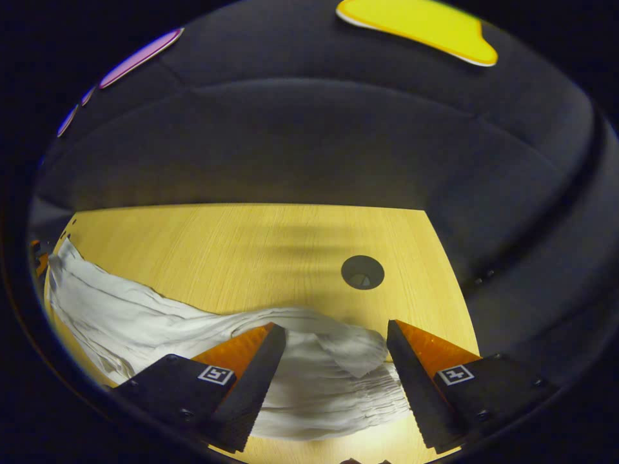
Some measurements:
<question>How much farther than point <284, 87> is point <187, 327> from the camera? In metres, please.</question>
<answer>Point <187, 327> sits 0.030 metres further back.</answer>
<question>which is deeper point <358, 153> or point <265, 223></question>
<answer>Point <265, 223> is the more distant one.</answer>
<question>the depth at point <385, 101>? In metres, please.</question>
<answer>Around 0.167 metres.</answer>
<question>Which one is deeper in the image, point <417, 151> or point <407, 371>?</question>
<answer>Point <417, 151> is further away.</answer>
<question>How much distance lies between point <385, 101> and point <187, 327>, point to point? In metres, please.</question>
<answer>Best guess: 0.362 metres.</answer>
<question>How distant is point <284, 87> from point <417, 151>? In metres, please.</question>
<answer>Looks like 0.187 metres.</answer>
